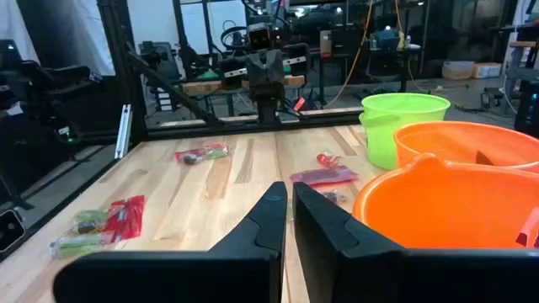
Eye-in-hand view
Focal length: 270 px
how far forward must the claw go to be level with the red packet near (124, 221)
9.8 inches
What lateral offset separates the red packet near (124, 221) from the gripper's fingertips?
left: 8.9 inches
Project the fingertip-to-orange bucket near (439, 204) vector onto the approach axis: how long is it?
3.9 inches
What side-to-side motion aligns the claw with the orange bucket near (439, 204)?
right: 5.2 inches
Teleop question: on the wrist feed, do I drive up or down to aim at the red packet near (124, 221)?
down
